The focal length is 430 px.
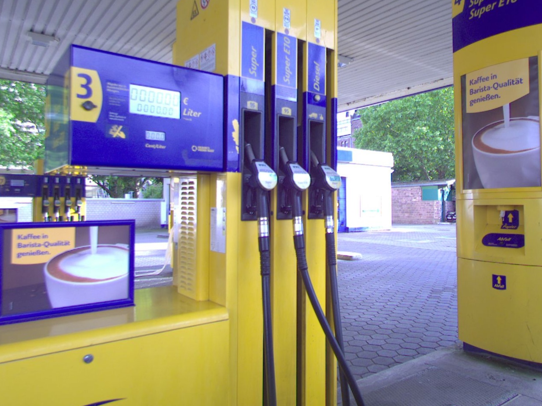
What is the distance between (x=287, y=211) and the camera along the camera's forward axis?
2087 centimetres

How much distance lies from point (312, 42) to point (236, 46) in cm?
54

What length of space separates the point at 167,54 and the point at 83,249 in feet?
23.7

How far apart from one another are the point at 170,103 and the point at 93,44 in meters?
0.32

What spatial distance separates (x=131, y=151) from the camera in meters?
1.25

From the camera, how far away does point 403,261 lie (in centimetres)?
1067

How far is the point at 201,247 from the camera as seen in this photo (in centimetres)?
891

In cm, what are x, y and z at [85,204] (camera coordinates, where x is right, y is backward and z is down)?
(-321, -777, 1)

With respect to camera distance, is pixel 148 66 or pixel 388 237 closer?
pixel 148 66

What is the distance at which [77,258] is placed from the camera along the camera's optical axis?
8.20 metres

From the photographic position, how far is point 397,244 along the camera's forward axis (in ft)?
52.5

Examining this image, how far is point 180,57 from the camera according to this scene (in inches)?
53.0

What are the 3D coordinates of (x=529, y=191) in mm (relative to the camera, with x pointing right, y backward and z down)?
(2014, -3171, -80)

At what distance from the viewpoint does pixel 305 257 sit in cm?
1061

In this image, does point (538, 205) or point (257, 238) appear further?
point (257, 238)

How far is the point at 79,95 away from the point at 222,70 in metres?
0.44

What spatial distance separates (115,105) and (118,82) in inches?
3.8

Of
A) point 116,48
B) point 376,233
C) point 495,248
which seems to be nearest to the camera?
point 116,48

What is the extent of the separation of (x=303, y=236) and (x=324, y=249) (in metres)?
0.82

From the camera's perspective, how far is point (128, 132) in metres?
1.27

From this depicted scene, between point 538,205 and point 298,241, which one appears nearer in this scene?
point 538,205

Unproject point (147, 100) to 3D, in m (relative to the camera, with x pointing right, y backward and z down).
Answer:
(-0.36, -1.30, -0.29)

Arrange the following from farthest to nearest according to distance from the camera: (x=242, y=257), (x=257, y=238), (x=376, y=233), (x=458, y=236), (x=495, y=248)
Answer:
(x=376, y=233) > (x=257, y=238) > (x=495, y=248) > (x=242, y=257) > (x=458, y=236)
